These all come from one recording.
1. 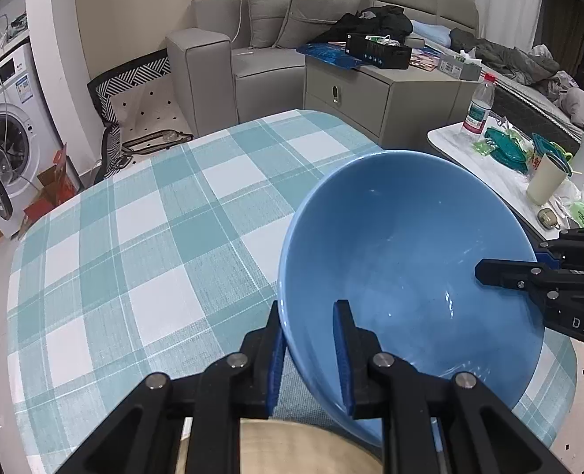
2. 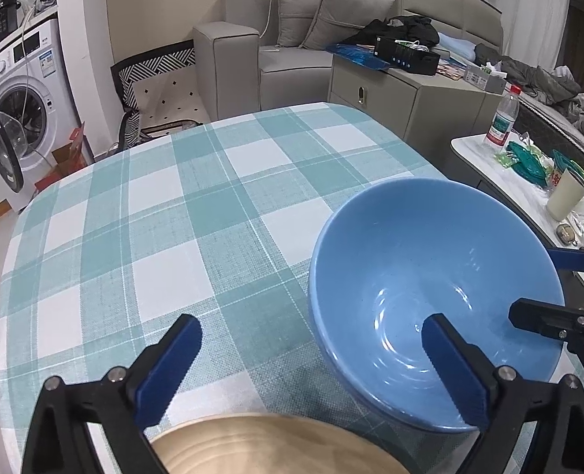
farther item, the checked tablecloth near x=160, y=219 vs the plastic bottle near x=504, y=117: the plastic bottle
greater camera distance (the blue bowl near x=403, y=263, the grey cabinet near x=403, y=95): the grey cabinet
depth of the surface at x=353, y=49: 737 millimetres
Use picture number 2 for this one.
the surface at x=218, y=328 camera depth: 212 millimetres
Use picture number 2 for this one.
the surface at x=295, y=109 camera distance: 473 millimetres
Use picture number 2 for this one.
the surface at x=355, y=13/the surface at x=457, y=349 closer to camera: the surface at x=457, y=349
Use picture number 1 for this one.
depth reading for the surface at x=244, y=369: 74 millimetres
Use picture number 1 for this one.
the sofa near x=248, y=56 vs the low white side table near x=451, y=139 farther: the sofa
